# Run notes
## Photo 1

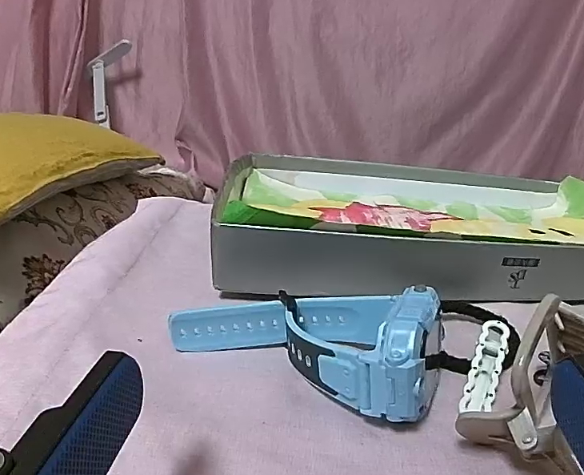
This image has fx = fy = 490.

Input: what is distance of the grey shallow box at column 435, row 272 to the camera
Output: ~247 millimetres
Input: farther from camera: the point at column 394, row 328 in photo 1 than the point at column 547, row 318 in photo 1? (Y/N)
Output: Y
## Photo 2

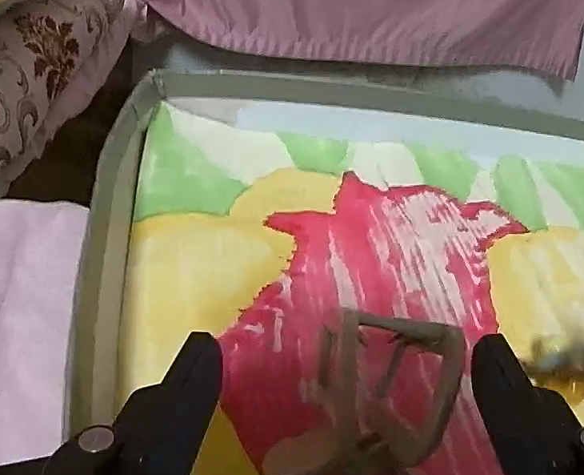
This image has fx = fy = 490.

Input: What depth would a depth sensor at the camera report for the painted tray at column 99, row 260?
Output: ~153 millimetres
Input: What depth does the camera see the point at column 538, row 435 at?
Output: ~74 millimetres
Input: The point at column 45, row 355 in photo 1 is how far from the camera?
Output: ~184 millimetres
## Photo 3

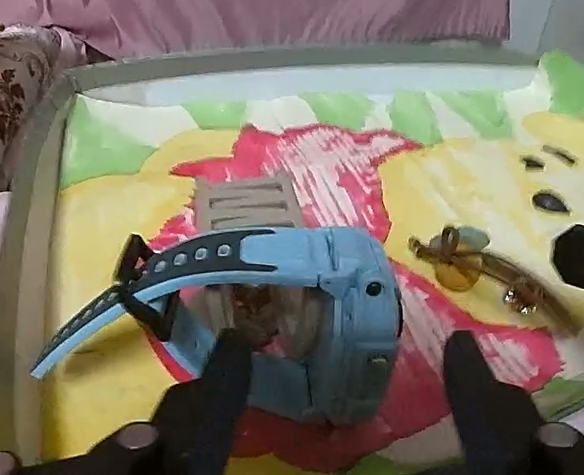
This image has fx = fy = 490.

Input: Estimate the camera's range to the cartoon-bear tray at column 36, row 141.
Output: ~206 millimetres
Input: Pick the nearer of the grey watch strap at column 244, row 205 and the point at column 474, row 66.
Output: the grey watch strap at column 244, row 205
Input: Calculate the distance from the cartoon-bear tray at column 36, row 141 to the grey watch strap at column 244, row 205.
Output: ~129 millimetres
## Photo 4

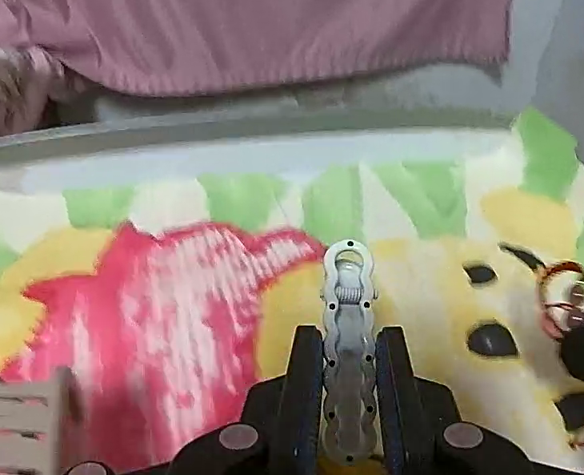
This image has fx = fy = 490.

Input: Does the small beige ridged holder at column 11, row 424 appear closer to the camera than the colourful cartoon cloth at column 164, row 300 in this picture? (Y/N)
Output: Y
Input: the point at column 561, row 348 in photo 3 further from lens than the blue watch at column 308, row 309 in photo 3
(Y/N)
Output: Y
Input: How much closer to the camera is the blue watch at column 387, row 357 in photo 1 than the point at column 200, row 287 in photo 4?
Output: 45 millimetres
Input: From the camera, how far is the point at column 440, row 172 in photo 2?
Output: ~263 millimetres
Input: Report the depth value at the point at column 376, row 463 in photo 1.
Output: ~146 millimetres
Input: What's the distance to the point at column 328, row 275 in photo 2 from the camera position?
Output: ~197 millimetres
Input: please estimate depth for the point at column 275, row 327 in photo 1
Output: ~208 millimetres
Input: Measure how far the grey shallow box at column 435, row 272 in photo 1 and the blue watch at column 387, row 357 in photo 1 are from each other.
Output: ~105 millimetres
